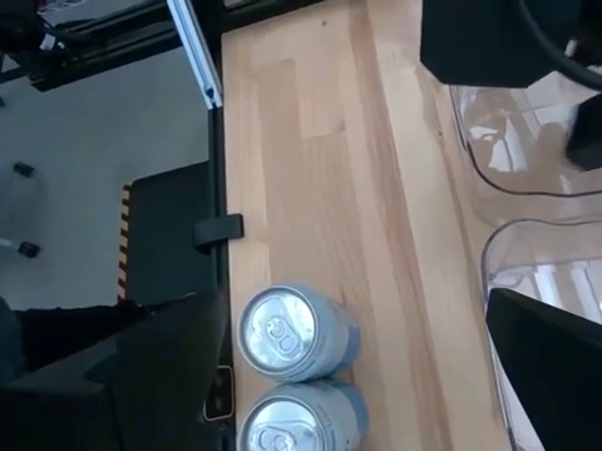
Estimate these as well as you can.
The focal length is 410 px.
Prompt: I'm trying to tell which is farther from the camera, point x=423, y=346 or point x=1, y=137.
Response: point x=1, y=137

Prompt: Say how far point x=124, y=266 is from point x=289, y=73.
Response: approximately 125.2 cm

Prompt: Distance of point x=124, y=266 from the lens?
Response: approximately 150.3 cm

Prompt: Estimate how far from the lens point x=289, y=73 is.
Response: approximately 46.9 cm

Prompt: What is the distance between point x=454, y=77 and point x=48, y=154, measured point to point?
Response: approximately 208.2 cm

